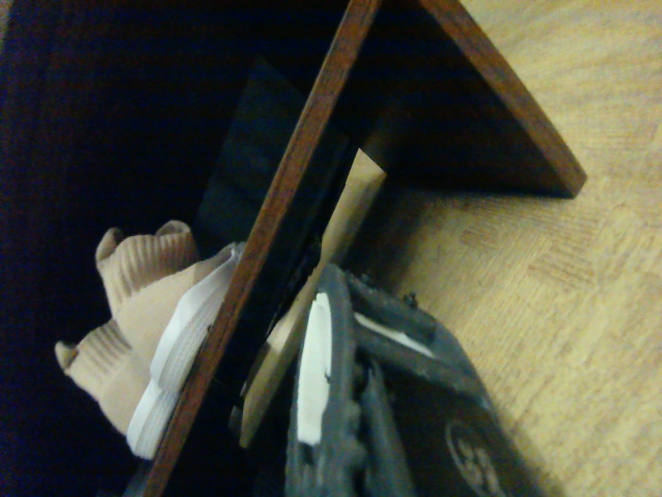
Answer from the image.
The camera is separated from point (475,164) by 7.3 inches.
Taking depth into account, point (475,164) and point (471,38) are 3.4 inches apart.
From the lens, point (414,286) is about 8.7 inches away.
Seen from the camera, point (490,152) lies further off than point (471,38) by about 1.9 inches.
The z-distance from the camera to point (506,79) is 4.7 inches.
